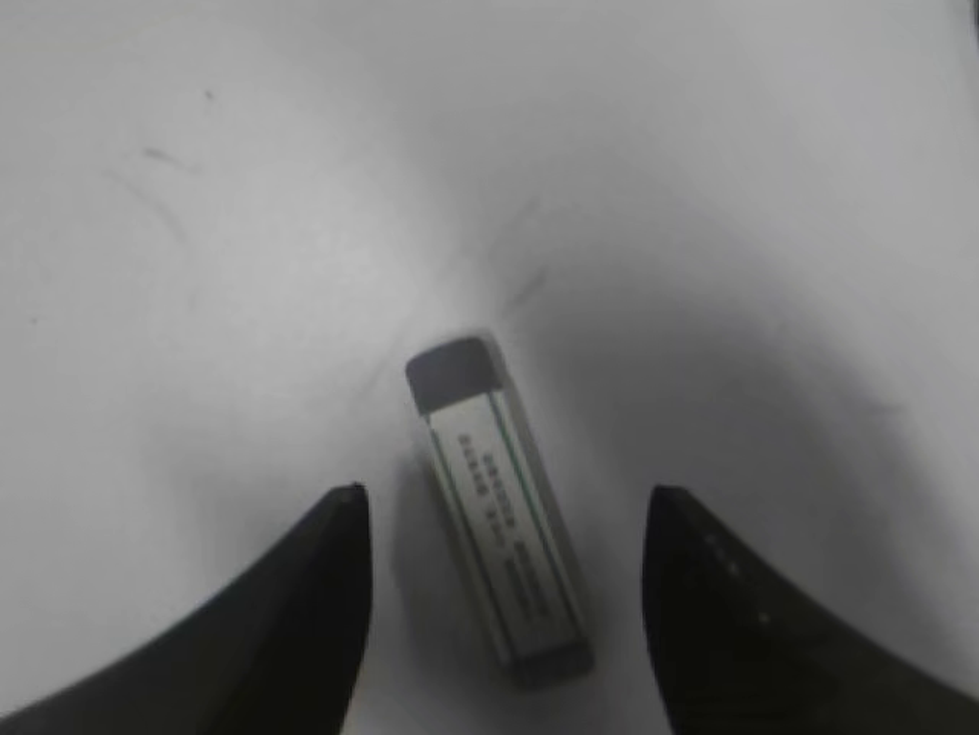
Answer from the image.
The distance from the fingertips to the grey-ended white eraser @ (499, 529) is 1.2 cm.
